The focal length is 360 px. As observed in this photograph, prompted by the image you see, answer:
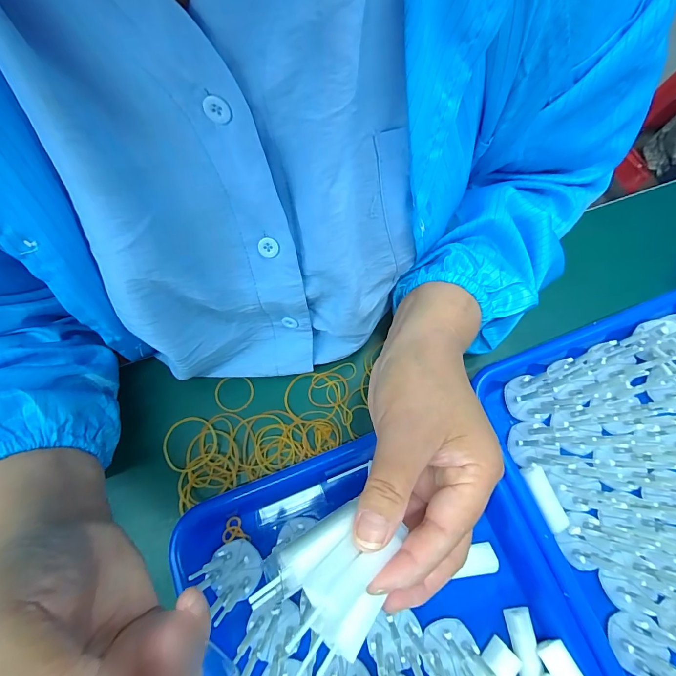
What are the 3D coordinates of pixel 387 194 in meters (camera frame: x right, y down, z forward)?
(0.028, -0.082, 0.209)

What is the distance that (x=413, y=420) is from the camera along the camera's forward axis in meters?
0.182

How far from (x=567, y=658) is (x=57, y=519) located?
326 millimetres

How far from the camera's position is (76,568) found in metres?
0.162

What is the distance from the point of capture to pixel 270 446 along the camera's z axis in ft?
1.005

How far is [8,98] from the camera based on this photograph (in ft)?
0.466

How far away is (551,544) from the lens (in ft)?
0.851

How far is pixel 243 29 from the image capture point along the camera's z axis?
0.147 m

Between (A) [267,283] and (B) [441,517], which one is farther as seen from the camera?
(A) [267,283]

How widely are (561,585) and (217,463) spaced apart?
269 mm

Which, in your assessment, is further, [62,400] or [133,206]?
[62,400]

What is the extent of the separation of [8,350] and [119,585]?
17.0 cm

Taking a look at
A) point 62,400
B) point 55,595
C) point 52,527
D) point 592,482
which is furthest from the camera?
point 592,482

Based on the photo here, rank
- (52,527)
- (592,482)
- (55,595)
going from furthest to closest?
(592,482) > (52,527) > (55,595)

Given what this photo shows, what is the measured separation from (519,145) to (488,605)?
333mm

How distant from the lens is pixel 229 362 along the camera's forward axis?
1.002 ft

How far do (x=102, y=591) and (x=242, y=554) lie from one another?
11.3 cm

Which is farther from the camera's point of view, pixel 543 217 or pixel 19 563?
pixel 543 217

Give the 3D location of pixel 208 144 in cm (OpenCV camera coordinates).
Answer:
(-6.4, -9.6, 18.1)

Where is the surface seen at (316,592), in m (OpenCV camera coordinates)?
(-0.009, 0.105, 0.150)

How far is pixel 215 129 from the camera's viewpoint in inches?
6.86

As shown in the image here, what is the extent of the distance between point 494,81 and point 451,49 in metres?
0.043

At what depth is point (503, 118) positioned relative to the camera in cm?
21.3
